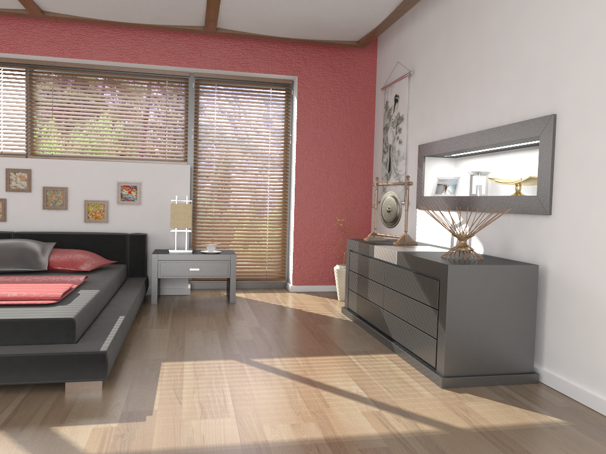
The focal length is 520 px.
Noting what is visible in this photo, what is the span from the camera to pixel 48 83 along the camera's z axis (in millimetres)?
4791

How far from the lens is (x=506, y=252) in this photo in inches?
120

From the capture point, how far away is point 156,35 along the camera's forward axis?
15.7 ft

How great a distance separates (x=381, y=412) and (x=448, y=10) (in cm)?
291

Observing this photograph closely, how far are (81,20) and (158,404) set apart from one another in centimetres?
351

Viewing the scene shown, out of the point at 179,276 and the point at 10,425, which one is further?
the point at 179,276

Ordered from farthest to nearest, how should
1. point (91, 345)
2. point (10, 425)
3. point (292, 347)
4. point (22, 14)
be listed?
point (22, 14), point (292, 347), point (91, 345), point (10, 425)

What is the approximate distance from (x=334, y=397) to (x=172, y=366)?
923 mm

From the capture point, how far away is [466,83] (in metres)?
3.52

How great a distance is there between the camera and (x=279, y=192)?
5272 mm

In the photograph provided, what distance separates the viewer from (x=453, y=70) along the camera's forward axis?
146 inches

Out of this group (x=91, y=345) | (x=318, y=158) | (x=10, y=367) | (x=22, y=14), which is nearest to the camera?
(x=10, y=367)

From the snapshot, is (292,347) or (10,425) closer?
(10,425)

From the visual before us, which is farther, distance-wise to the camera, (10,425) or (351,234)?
(351,234)

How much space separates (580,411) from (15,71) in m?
5.01

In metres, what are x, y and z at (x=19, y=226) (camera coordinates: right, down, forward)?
(-2.45, 0.00, 4.54)

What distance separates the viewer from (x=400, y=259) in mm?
3141

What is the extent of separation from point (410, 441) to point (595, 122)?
164 cm

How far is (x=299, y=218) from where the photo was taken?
5.15 m

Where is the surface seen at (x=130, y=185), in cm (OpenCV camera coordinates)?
(-155, -37, 471)

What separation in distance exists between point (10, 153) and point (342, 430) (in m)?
4.13

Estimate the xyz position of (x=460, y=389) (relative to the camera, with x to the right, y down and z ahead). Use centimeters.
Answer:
(77, 79, 256)

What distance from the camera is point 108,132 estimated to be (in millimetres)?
4966
